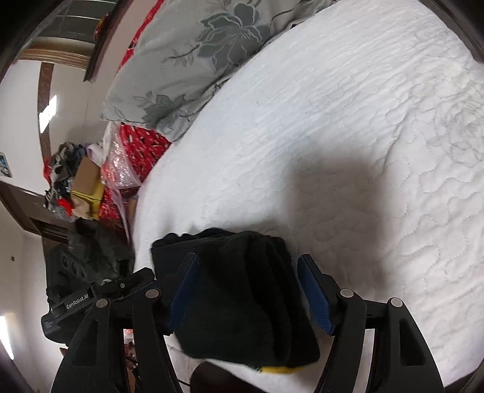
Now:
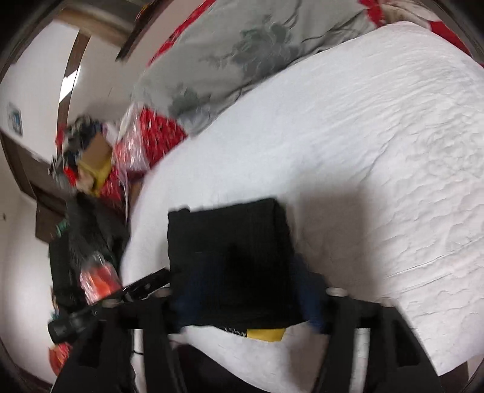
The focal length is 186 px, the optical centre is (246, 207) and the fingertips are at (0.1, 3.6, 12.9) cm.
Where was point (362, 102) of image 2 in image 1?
[357, 75]
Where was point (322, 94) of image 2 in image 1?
[307, 73]
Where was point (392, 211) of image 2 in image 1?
[418, 216]
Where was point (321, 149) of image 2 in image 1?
[319, 140]
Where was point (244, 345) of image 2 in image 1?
[260, 377]
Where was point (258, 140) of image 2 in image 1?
[244, 137]
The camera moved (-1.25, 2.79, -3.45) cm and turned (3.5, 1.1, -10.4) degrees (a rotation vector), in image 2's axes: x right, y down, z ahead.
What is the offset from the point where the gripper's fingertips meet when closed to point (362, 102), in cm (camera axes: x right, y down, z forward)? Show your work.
In image 1: (357, 75)
Lens distortion: noticeable, but triangulation still works here
Corrected for the turn = (357, 75) rotated by (-3.5, -1.1, 10.4) degrees = (368, 113)
Parallax in y = 113 - 102 = 11 px
Pixels from centre = 113 - 207 = -94 px
Depth = (focal length × move down - pixels from centre × move ahead) / parallax = (186 × 2.79 - (-94) × (-3.45)) / 11 = (518.94 - 324.3) / 11 = 194.64 / 11 = 17.7 cm
Right of the camera ≈ 15.0 cm
Down from the camera ≈ -13.7 cm
From the fingertips = (right, down, depth) - fingertips = (15.0, -13.7, 17.7) - (0.1, 3.6, 12.9) = (14.9, -17.3, 4.8) cm
Between the fingers? no
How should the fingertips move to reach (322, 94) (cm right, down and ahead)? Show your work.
In image 1: (307, 73)
Lens distortion: too large to triangulate
Estimated depth ≈ 22.0 cm
Right of the camera ≈ 11.2 cm
Down from the camera ≈ -16.7 cm
From the fingertips = (right, down, depth) - fingertips = (11.2, -16.7, 22.0) - (0.1, 3.6, 12.9) = (11.1, -20.3, 9.1) cm
Between the fingers? no
